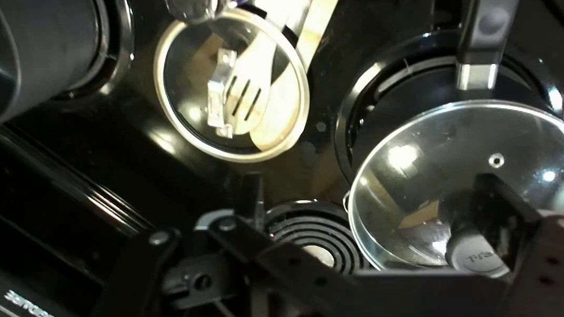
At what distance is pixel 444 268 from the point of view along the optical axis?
0.383 metres

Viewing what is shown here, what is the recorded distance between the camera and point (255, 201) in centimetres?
13.3

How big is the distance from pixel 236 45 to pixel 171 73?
86mm

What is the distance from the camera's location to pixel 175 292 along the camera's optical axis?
0.112 m

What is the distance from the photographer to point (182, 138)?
18.84 inches

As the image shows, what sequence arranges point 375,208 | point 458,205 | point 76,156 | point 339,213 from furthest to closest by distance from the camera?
point 76,156 → point 339,213 → point 375,208 → point 458,205

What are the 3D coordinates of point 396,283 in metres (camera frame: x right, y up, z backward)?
(0.028, -0.030, -0.093)

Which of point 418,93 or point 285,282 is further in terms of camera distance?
point 418,93

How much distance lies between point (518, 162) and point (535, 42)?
128mm

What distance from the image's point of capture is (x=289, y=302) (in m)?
0.088

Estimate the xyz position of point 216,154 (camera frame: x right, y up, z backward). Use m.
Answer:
(-0.078, 0.005, -0.467)

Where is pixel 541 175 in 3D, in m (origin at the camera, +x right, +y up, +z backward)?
(0.207, -0.014, -0.303)

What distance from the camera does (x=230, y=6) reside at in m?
0.360

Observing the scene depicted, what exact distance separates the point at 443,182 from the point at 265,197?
0.237 m

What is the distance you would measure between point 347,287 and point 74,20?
391mm

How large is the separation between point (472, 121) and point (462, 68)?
0.041 m

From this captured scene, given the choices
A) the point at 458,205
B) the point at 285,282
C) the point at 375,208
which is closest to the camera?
the point at 285,282

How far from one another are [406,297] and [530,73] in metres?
0.361

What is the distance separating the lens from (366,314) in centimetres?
7.2

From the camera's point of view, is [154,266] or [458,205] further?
[458,205]

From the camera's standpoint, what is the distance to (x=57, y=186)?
0.559 metres

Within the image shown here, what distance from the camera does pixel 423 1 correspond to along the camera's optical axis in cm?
34.8

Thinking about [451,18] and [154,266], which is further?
[451,18]
